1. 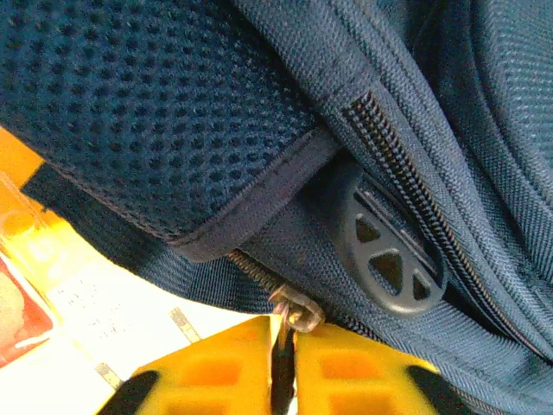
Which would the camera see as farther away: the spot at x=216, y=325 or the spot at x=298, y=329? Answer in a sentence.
That would be the spot at x=216, y=325.
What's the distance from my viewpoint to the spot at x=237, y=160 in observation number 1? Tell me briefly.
Roughly 6.4 centimetres.
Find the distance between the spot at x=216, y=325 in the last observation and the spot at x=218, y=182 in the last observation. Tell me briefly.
Best guess: 11.2 centimetres.
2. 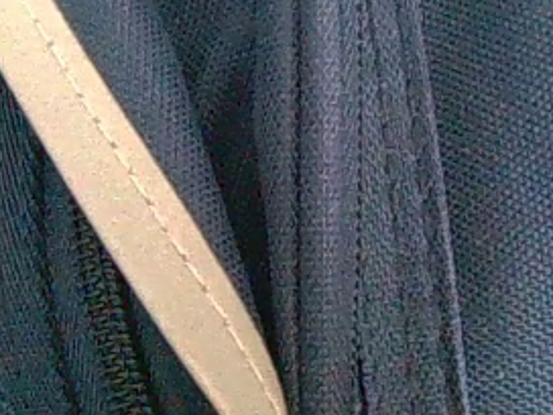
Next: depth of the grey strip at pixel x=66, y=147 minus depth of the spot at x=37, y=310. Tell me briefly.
Estimated -2.8 centimetres.
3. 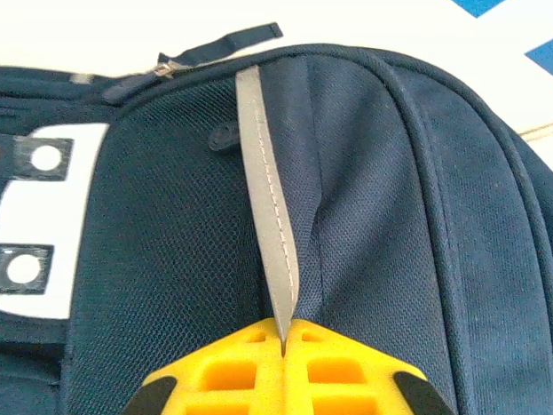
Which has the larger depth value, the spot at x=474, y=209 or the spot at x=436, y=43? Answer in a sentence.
The farther one is the spot at x=436, y=43.
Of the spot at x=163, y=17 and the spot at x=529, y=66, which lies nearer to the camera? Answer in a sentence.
It's the spot at x=163, y=17.
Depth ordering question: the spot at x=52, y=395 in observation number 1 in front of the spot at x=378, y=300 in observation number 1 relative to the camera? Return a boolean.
False
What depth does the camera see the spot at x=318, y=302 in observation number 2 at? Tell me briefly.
Around 8.5 centimetres.
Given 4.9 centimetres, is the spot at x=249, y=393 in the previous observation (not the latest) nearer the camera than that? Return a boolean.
False
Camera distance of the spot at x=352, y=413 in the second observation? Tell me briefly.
8.5 centimetres.
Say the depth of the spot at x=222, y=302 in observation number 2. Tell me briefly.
Depth: 8.3 centimetres.
